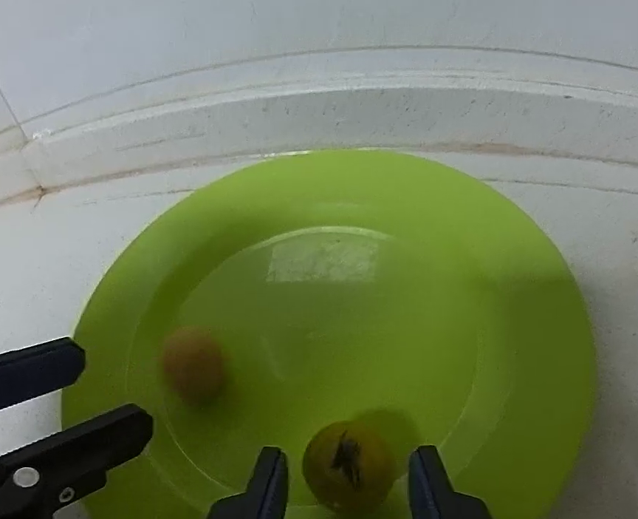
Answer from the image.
closer: the spot at (453, 219) or the green plate at pixel (526, 302)	the green plate at pixel (526, 302)
the spot at (186, 182) to the green plate at pixel (526, 302) dist	22 centimeters
the spot at (11, 439) camera distance	18 centimeters
the spot at (602, 12) → the spot at (250, 426) length	27 centimeters
